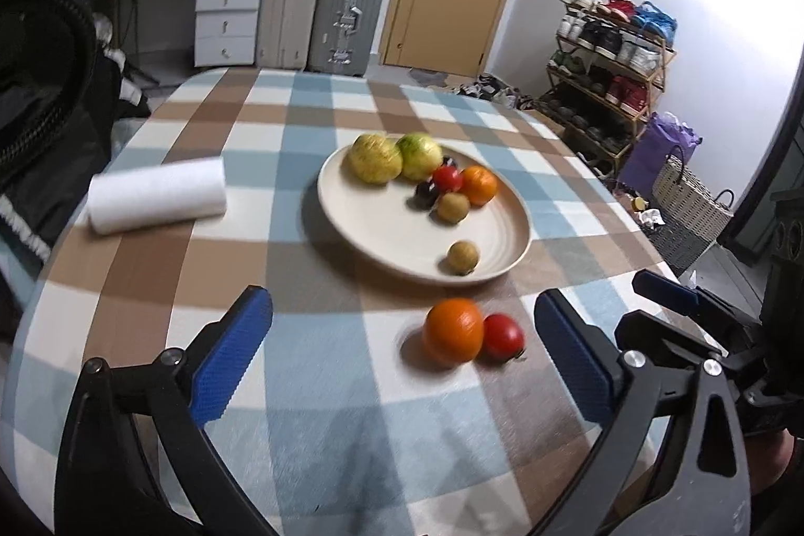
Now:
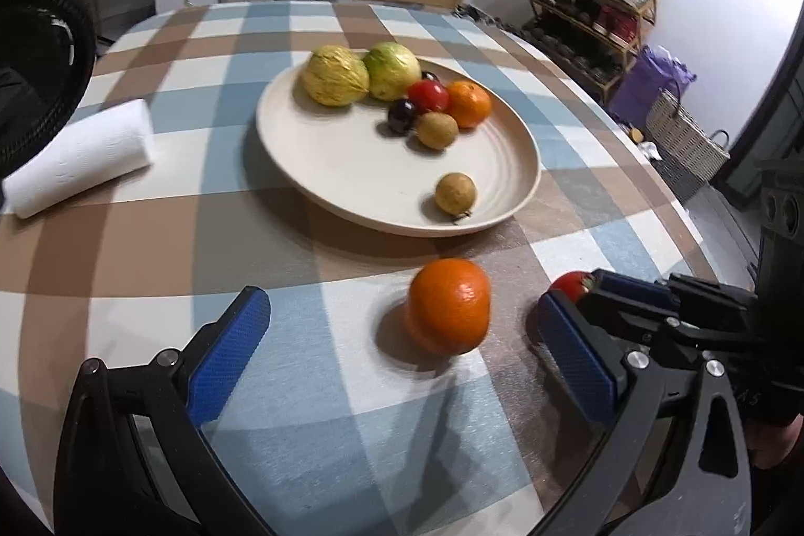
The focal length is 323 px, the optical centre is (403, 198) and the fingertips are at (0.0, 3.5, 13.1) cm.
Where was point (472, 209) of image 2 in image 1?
[476, 267]
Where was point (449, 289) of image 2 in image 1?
[454, 318]
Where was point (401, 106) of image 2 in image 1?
[426, 188]
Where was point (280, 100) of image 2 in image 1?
[333, 175]
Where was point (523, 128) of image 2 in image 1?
[521, 206]
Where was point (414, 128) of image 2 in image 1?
[435, 205]
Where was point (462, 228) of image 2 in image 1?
[467, 280]
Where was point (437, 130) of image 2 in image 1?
[453, 207]
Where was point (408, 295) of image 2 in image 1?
[425, 323]
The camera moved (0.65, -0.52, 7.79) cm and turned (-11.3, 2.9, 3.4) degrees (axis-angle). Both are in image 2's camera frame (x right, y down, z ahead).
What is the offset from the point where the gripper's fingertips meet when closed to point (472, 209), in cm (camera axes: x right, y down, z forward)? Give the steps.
Match in image 1: (476, 267)
Lens distortion: too large to triangulate
Depth ~ 23.0 cm
Right of the camera = (x - centre x) * depth / focal length = (472 - 403) * 23.0 / 323 = 4.9 cm
Down from the camera = (y - centre y) * depth / focal length = (209 - 198) * 23.0 / 323 = 0.8 cm
From the fingertips = (right, down, depth) - fingertips = (4.9, 0.8, 23.0) - (0.0, 3.5, 13.1) = (4.9, -2.7, 9.9) cm
Between the fingers? no
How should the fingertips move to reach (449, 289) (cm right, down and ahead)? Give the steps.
Match in image 1: (454, 318)
Lens distortion: too large to triangulate
Depth ~ 14.1 cm
Right of the camera ~ 2.1 cm
Down from the camera ~ 4.1 cm
From the fingertips = (right, down, depth) - fingertips = (2.1, 4.1, 14.1) - (0.0, 3.5, 13.1) = (2.1, 0.6, 1.0) cm
Between the fingers? maybe
